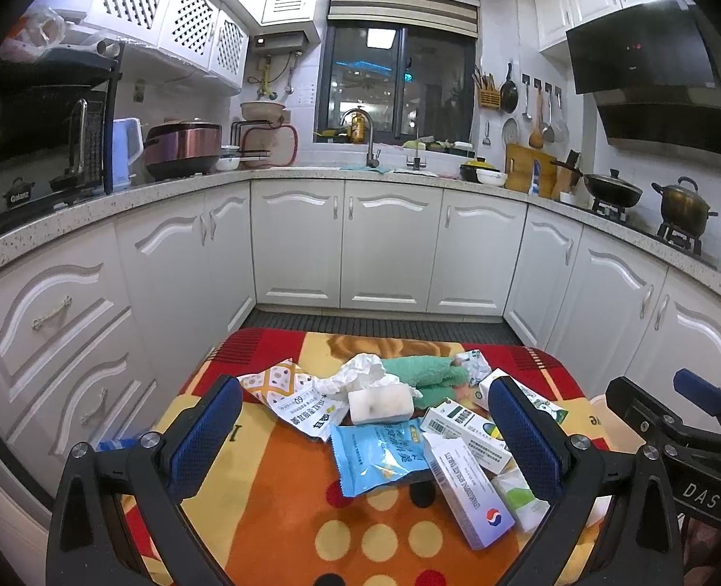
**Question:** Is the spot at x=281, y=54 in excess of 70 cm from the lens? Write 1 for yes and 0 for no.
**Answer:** 1

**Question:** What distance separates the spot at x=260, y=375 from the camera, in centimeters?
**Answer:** 32.6 cm.

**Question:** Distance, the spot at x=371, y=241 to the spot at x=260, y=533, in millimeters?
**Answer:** 1305 mm.

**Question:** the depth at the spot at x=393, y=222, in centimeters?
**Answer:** 135.4 cm.

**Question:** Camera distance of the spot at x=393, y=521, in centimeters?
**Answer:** 20.2 cm.

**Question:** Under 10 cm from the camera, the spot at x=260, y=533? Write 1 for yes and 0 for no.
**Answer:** 0

